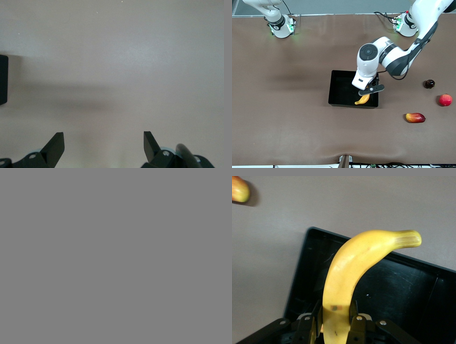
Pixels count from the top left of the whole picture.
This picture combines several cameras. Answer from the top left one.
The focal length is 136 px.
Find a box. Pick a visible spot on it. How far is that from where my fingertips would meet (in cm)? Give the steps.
Where the fingertips would meet: pixel (104, 133), depth ≈ 16.4 cm
Box: pixel (2, 79), depth ≈ 58.9 cm
Forward = object depth - fingertip depth = 58.9 - 16.4 = 42.5 cm
Right of the fingertips ≈ -47.4 cm
Down from the fingertips ≈ -8.3 cm
Distance = √(forward² + right² + down²) = √(42.5² + (-47.4)² + (-8.3)²) = 64.2 cm
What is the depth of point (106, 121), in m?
0.643
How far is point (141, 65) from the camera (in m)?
0.609
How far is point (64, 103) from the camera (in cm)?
63.6
